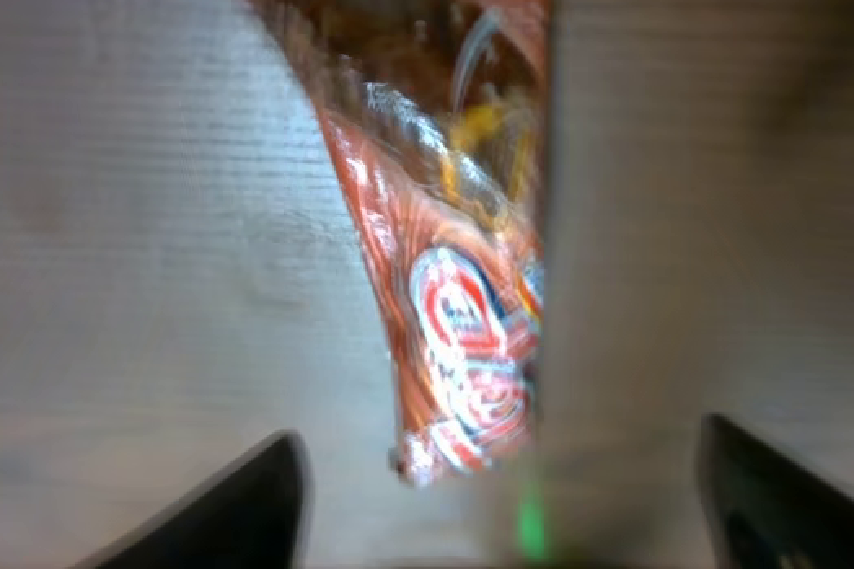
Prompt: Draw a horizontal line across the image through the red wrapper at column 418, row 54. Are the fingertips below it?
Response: Yes

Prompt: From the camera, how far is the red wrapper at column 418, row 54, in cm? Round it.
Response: Approximately 10 centimeters

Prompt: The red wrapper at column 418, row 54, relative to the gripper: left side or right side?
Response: Left

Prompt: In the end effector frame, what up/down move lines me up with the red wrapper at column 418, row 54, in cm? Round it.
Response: 7 centimeters up

